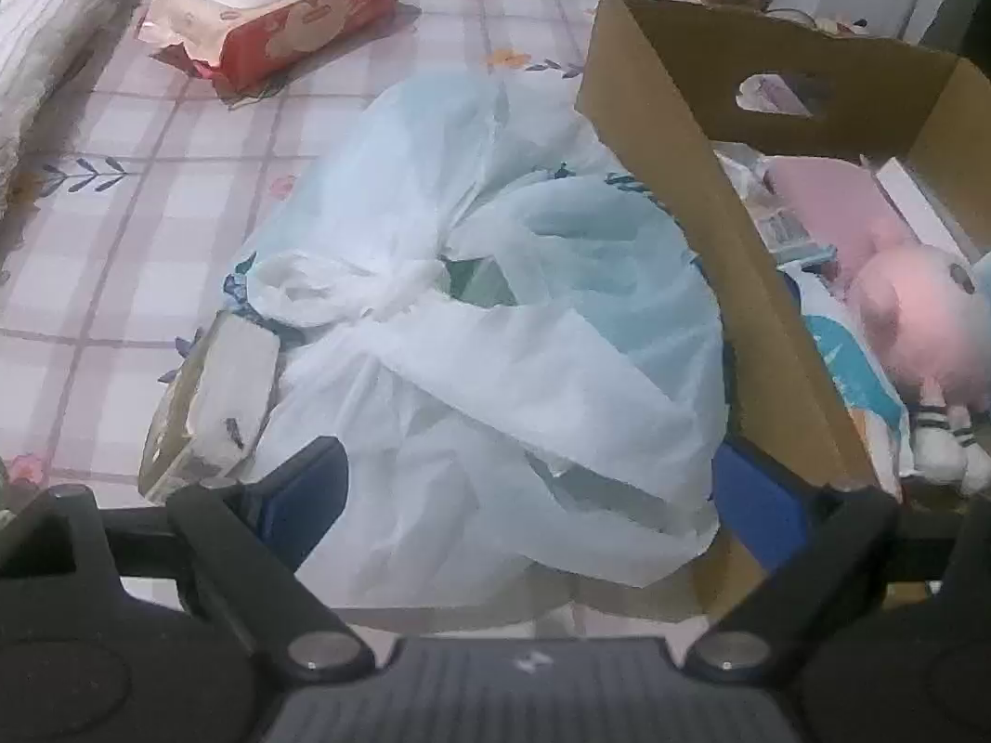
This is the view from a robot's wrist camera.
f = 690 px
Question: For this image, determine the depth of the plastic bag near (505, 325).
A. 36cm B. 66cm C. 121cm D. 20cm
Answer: D

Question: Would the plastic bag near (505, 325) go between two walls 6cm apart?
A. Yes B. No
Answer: B

